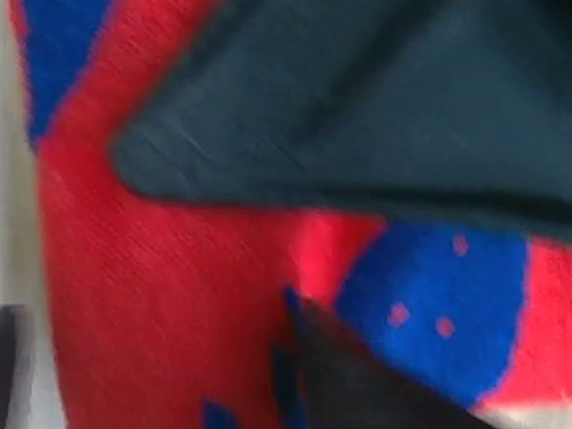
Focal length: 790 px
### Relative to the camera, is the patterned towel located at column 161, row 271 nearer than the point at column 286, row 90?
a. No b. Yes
a

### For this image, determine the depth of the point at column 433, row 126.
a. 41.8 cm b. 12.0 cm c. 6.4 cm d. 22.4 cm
b

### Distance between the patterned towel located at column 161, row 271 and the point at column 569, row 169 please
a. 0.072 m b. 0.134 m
a

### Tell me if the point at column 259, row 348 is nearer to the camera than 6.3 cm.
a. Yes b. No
b

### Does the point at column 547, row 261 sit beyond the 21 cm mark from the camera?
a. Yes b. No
b

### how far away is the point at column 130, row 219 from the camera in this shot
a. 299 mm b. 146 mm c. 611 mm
b

